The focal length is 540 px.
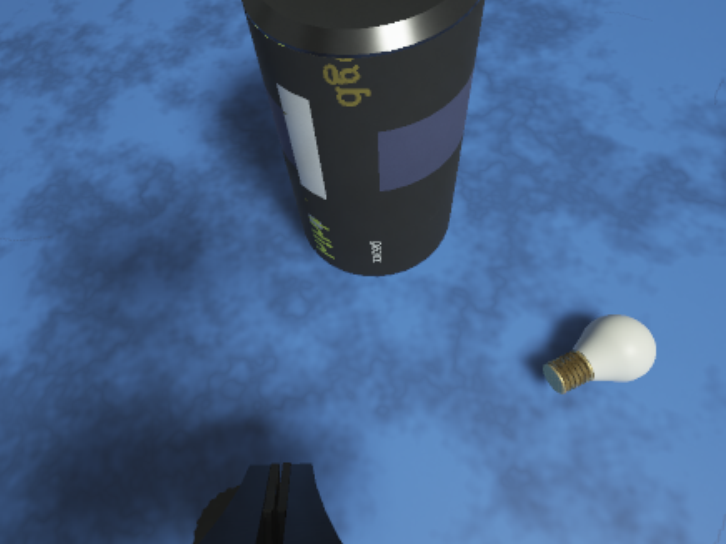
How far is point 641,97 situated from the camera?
271mm

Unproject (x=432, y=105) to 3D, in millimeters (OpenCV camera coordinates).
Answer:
(18, -46, 149)

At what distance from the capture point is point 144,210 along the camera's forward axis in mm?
255

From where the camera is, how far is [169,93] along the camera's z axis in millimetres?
292

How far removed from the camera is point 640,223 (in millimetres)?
238

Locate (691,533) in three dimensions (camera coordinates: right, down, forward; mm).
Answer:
(104, 83, 183)

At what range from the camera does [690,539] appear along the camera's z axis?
182mm

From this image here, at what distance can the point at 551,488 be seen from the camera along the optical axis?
191 mm

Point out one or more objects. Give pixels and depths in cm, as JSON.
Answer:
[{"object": "can", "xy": [370, 69], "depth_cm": 13.1}, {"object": "bulb", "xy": [603, 355], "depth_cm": 19.1}]

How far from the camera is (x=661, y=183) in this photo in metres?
0.247

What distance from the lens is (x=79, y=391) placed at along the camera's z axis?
213 millimetres
